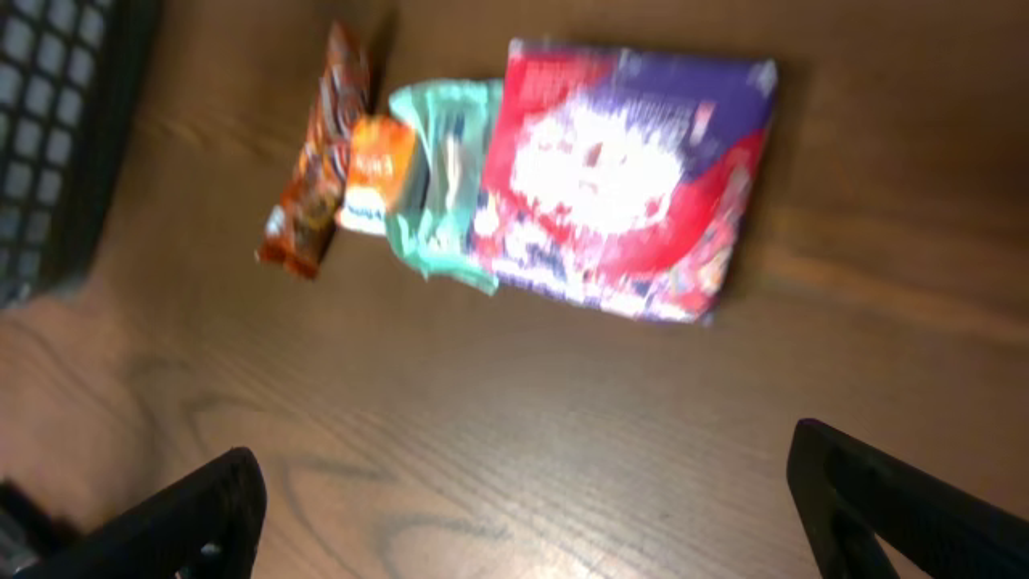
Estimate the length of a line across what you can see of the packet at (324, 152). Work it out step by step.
Physical span ≈ 15.8 cm
Edges: (286, 267), (360, 48)
Span in the image = √((360 − 286)² + (267 − 48)²) = 231 px
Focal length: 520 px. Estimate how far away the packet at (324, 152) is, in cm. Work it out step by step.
Distance = focal length × physical span ÷ span in the image = 520 × 15.8 ÷ 231 = 35.6 cm
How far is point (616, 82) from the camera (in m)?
0.244
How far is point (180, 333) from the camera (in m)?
0.443
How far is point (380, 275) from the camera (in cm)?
36.2
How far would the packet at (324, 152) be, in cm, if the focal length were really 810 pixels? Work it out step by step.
Distance = focal length × physical span ÷ span in the image = 810 × 15.8 ÷ 231 = 55.4 cm
